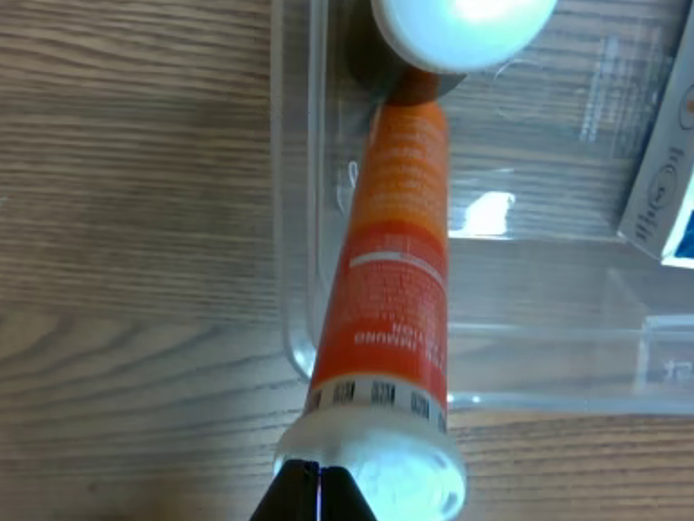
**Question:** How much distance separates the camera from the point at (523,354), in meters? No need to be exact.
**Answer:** 0.25 meters

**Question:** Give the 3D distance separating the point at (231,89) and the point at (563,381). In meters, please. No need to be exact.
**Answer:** 0.18 meters

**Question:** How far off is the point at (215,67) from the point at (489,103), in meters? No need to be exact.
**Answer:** 0.10 meters

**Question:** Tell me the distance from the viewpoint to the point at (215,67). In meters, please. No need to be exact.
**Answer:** 0.21 meters

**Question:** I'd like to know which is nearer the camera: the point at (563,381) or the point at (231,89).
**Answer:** the point at (231,89)

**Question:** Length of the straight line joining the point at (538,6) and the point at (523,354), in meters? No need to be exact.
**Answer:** 0.18 meters

